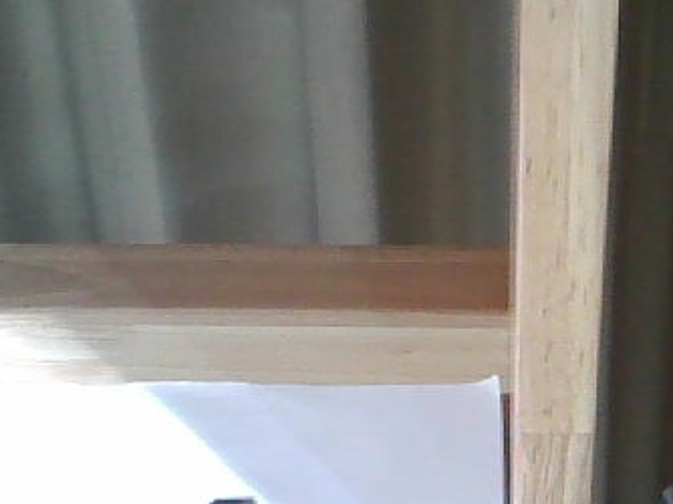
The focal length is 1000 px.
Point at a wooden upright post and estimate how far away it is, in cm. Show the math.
Pixel: (565, 271)
Edge pixels: (511, 349), (600, 351)
Span in pixels = sqrt((600 - 511)^2 + (351 - 349)^2) = 89 px
Real span: about 1.7 cm
Depth = focal length * real span / span in pixels = 1000 * 1.7 / 89 = 19.1 cm
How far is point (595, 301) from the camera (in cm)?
18.2
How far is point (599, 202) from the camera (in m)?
0.174
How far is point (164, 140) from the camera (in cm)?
59.1
